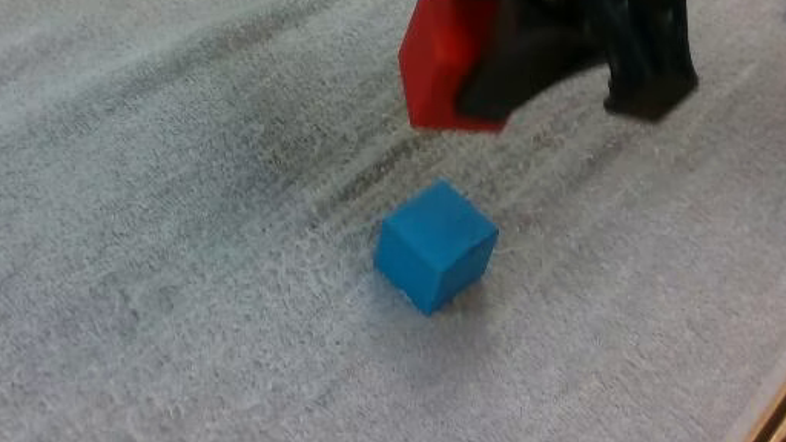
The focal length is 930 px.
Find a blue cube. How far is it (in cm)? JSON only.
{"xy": [436, 246], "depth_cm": 44.6}
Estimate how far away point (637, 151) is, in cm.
55.4
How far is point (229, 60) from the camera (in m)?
0.569
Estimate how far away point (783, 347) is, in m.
0.479
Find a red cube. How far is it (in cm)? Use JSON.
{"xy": [449, 63], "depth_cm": 35.7}
